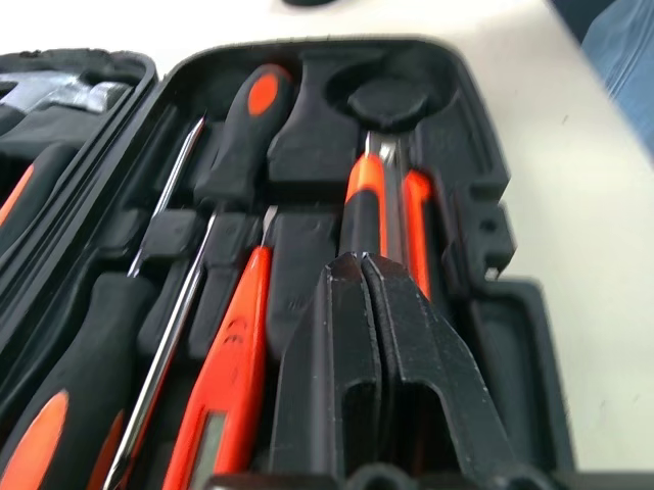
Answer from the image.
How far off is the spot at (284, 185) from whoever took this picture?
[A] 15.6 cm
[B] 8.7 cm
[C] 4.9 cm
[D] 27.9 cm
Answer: [A]
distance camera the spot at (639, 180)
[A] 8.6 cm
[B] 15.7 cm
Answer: [B]
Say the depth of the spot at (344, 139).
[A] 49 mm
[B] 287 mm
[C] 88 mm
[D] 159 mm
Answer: [D]
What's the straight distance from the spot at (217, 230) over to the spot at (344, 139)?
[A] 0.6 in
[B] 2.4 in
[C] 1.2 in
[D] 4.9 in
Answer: [B]
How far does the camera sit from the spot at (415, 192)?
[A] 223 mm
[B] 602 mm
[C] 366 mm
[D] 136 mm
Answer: [D]
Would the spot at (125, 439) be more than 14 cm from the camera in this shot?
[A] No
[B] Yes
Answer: [A]
